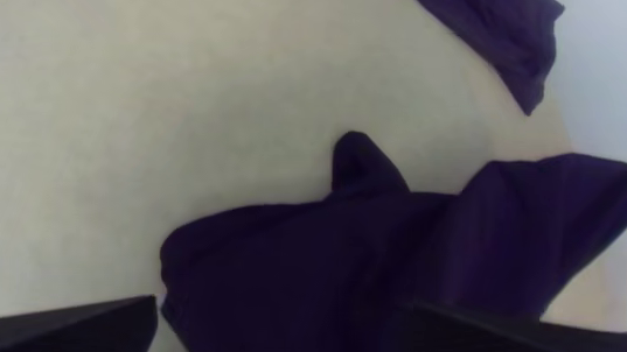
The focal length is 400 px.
closest to cam between point (20,138) and point (361,164)?
Pretty sure it's point (20,138).
closest to cam between point (278,202) and point (42,143)?
Pretty sure it's point (42,143).
From point (224,57), how far is point (361,164) in mm?
Estimated: 123 mm.
Camera distance of point (224,57) in mm?
That's 272 mm.
distance camera point (324,135)
I need it in mm.
I'd estimate 296 mm.
